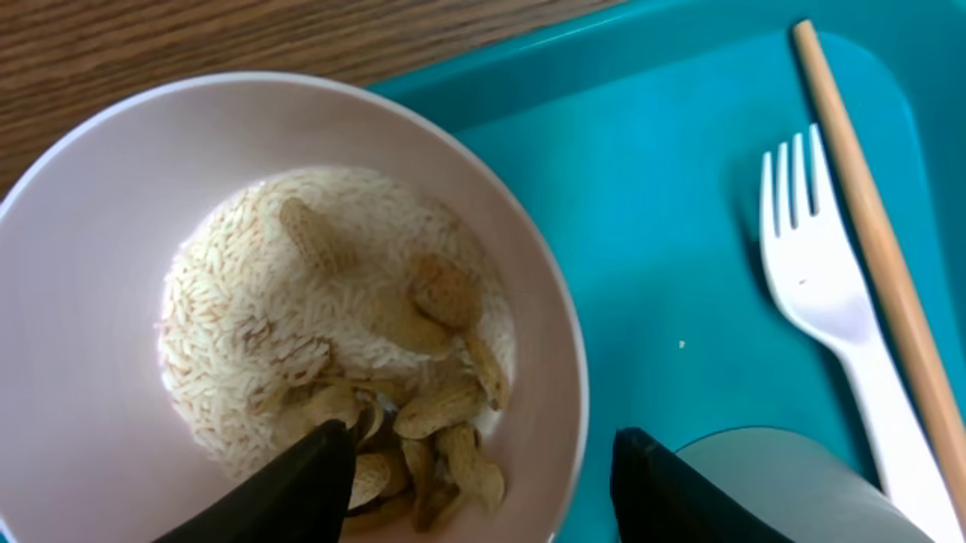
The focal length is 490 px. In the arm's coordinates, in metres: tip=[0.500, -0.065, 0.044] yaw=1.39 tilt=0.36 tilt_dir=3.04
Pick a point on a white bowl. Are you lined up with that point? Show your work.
White bowl: at (109, 475)
Spot straight below the gripper: (483, 402)
Gap right in the image: about -0.081 m
Gap up in the image: about -0.013 m
Image right, in the arm's axes = (cos(yaw), sin(yaw)) = (cos(1.39), sin(1.39)) = (0.180, 0.984)
Image up, in the arm's axes = (-sin(yaw), cos(yaw)) = (-0.984, 0.180)
Move = gap right * image right + gap up * image up = -0.081 * (0.180, 0.984) + (-0.013) * (-0.984, 0.180) = (-0.002, -0.082) m
Target = tip + move = (0.500, -0.065) + (-0.002, -0.082) = (0.498, -0.147) m
Distance to move = sqrt((-0.002)^2 + (-0.082)^2) = 0.082 m
Lined up (within 0.02 m)? 0.082 >= 0.02, so no
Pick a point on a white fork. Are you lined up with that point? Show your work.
White fork: at (817, 284)
Spot straight below the gripper: (483, 402)
Gap right in the image: about 0.088 m
Gap up in the image: about 0.029 m
Image right, in the arm's axes = (cos(yaw), sin(yaw)) = (cos(1.39), sin(1.39)) = (0.180, 0.984)
Image up, in the arm's axes = (-sin(yaw), cos(yaw)) = (-0.984, 0.180)
Move = gap right * image right + gap up * image up = 0.088 * (0.180, 0.984) + 0.029 * (-0.984, 0.180) = (-0.013, 0.092) m
Target = tip + move = (0.500, -0.065) + (-0.013, 0.092) = (0.487, 0.027) m
Distance to move = sqrt((-0.013)^2 + 0.092^2) = 0.093 m
Lined up (within 0.02 m)? 0.093 >= 0.02, so no
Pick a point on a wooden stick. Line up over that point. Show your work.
Wooden stick: at (877, 236)
Spot straight below the gripper: (483, 402)
Gap right in the image: about 0.102 m
Gap up in the image: about 0.042 m
Image right, in the arm's axes = (cos(yaw), sin(yaw)) = (cos(1.39), sin(1.39)) = (0.180, 0.984)
Image up, in the arm's axes = (-sin(yaw), cos(yaw)) = (-0.984, 0.180)
Move = gap right * image right + gap up * image up = 0.102 * (0.180, 0.984) + 0.042 * (-0.984, 0.180) = (-0.023, 0.108) m
Target = tip + move = (0.500, -0.065) + (-0.023, 0.108) = (0.477, 0.043) m
Distance to move = sqrt((-0.023)^2 + 0.108^2) = 0.110 m
Lined up before moving (within 0.02 m)? 0.110 >= 0.02, so no
